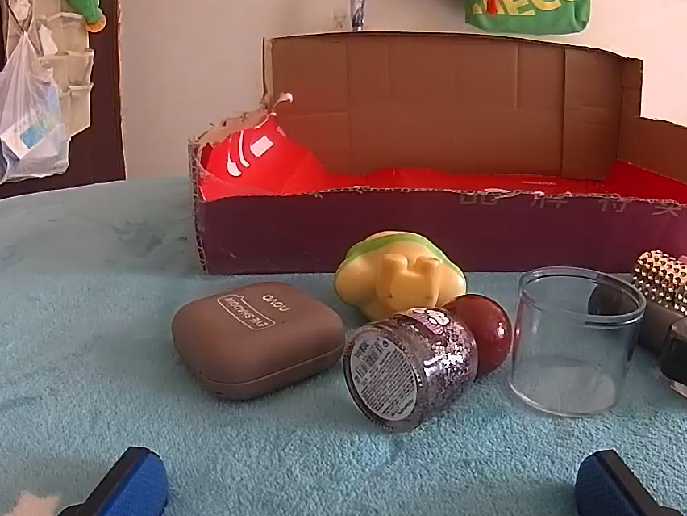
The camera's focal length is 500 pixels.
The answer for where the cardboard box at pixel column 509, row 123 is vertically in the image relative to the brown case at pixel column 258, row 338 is up.
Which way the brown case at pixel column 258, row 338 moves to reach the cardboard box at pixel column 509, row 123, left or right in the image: right.
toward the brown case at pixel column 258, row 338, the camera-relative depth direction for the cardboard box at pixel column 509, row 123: closer
